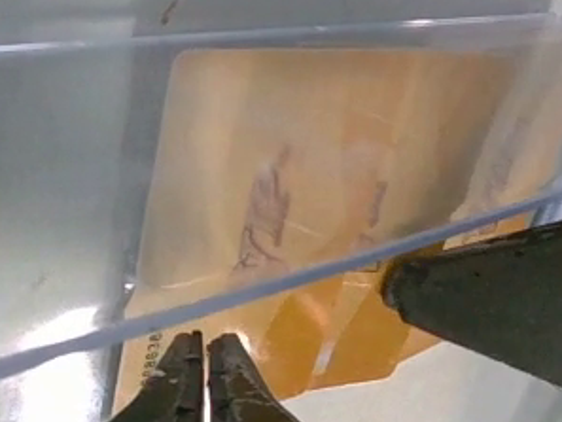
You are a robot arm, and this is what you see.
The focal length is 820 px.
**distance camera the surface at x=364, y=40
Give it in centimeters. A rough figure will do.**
around 17 centimeters

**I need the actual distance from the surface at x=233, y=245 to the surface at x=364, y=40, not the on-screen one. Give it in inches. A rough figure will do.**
around 2 inches

